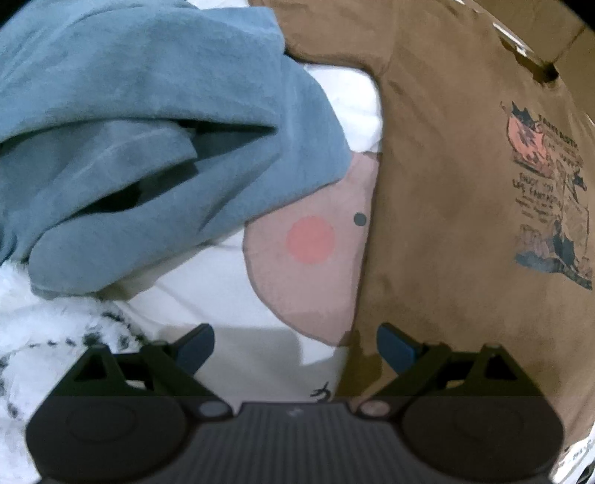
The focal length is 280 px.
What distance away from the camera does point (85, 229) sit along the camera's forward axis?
5.24 inches

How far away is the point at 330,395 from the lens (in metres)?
0.194

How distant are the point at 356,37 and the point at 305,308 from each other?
28.9cm

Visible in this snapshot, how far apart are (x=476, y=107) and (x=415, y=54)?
95 millimetres

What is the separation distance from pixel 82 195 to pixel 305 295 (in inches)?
6.74

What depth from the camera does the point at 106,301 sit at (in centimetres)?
16.8

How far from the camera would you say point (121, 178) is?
135 millimetres

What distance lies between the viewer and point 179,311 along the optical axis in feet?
0.644

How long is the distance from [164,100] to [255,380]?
204mm

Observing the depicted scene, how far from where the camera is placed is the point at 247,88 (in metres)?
0.163

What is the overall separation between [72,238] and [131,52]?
0.120 metres

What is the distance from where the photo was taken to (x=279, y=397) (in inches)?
7.57

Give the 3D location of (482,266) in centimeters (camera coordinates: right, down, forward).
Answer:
(17.1, 1.0, 20.9)

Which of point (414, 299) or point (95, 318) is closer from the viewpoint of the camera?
point (95, 318)

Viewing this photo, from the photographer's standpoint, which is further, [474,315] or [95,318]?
[474,315]

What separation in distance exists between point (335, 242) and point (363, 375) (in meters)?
0.107

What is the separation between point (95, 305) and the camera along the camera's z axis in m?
0.148

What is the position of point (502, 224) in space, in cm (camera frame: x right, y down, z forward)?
(20.6, -3.0, 21.5)

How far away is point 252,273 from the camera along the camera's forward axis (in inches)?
8.06

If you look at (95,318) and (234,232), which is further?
(234,232)

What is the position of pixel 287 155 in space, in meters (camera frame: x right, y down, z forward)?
(-0.006, -0.077, 0.202)
